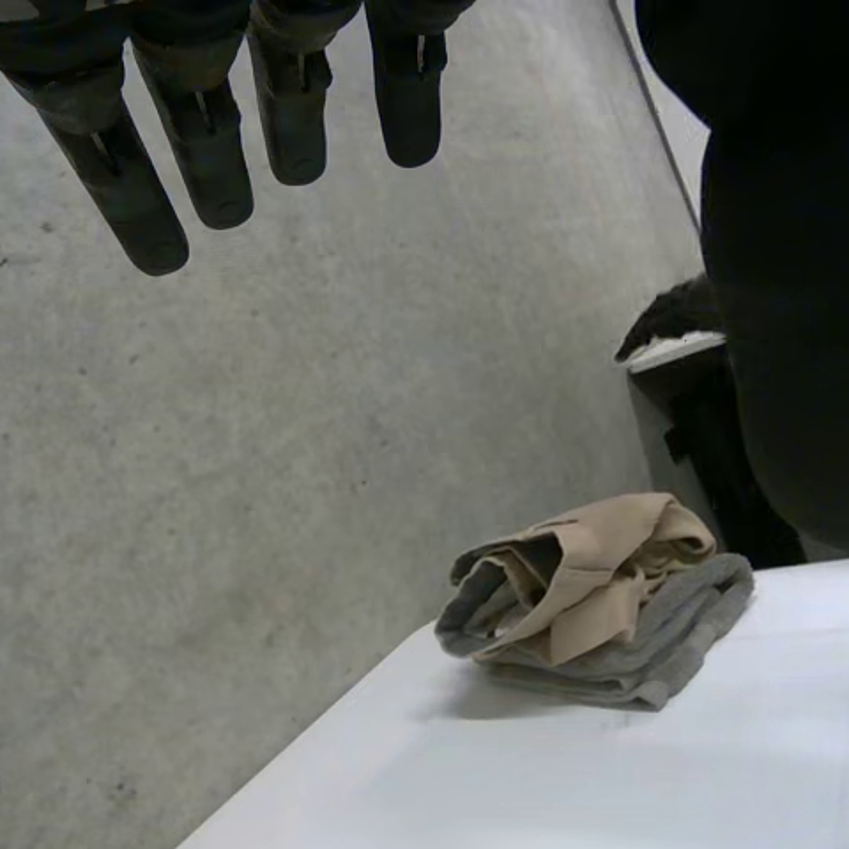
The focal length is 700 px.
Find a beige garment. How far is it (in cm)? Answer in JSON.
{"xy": [581, 570], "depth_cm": 52.9}
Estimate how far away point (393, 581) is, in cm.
93.5
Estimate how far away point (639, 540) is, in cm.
57.0
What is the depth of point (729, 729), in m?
0.474
